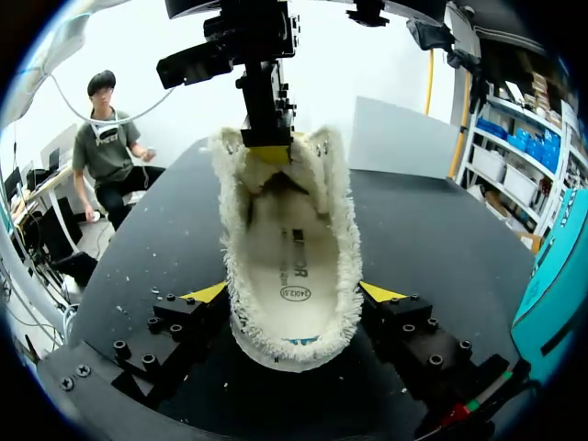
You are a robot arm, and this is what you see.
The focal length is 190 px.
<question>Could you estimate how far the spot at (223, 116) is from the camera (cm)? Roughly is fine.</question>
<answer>132 cm</answer>
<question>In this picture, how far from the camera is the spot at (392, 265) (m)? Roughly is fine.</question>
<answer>0.16 m</answer>
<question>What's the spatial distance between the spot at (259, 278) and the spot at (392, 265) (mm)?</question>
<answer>117 mm</answer>
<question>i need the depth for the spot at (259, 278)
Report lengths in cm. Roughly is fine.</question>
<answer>12 cm</answer>
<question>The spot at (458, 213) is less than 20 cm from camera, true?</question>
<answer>nope</answer>
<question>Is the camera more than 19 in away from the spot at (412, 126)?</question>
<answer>nope</answer>
